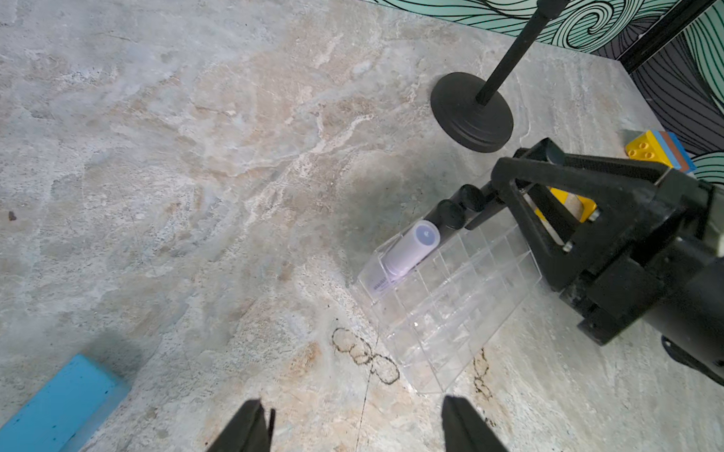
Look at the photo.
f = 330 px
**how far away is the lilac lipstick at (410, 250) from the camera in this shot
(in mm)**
187 millimeters

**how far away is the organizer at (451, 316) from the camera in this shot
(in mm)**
289 millimeters

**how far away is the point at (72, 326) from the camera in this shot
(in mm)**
200 millimeters

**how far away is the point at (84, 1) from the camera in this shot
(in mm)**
304 millimeters

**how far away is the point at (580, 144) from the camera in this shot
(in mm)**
477 millimeters

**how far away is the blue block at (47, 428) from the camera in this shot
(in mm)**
157 millimeters

